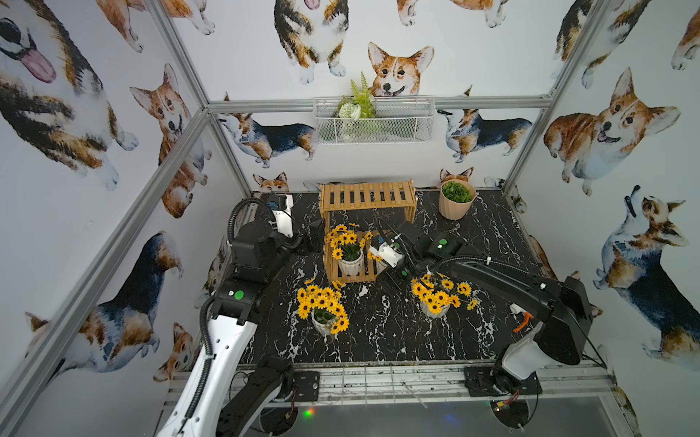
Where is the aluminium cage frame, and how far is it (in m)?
(72, 317), 0.473 m
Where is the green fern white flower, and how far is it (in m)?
(360, 105), 0.835 m
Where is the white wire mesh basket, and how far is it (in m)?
(406, 119), 0.860 m
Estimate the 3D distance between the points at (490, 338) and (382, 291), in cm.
40.9
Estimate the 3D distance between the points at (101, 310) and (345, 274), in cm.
61.0
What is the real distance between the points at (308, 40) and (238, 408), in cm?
93.6
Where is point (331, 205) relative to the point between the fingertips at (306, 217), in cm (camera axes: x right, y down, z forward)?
4.7, -3.4, 13.8
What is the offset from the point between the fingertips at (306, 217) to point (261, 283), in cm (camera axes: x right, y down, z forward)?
-4.1, 12.0, -18.1
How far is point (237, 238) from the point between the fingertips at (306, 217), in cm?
22.6
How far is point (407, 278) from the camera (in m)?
0.69
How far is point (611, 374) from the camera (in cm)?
76.2
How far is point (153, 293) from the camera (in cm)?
69.8
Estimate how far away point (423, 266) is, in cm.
57.6
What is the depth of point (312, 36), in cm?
80.6
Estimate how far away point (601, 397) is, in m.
0.74
